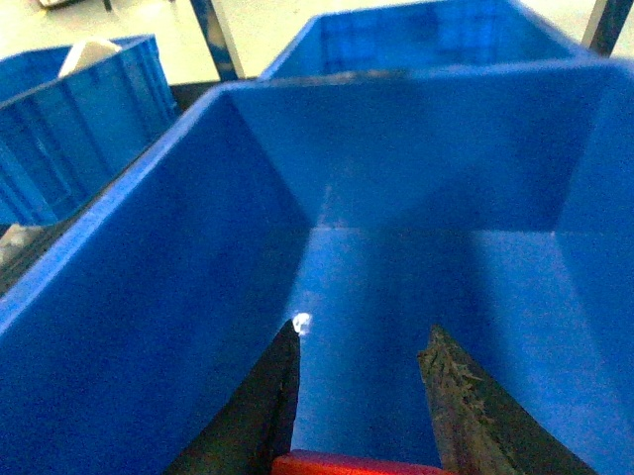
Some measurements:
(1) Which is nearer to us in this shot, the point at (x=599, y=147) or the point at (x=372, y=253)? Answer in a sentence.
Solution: Out of the point at (x=599, y=147) and the point at (x=372, y=253), closest to the camera is the point at (x=599, y=147).
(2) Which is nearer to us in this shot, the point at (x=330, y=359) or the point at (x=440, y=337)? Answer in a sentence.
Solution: Out of the point at (x=330, y=359) and the point at (x=440, y=337), closest to the camera is the point at (x=440, y=337).
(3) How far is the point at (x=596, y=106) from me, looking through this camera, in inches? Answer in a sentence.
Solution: The distance from the camera to the point at (x=596, y=106) is 12.6 inches.
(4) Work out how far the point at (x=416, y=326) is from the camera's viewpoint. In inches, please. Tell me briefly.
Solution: The point at (x=416, y=326) is at a depth of 13.8 inches.
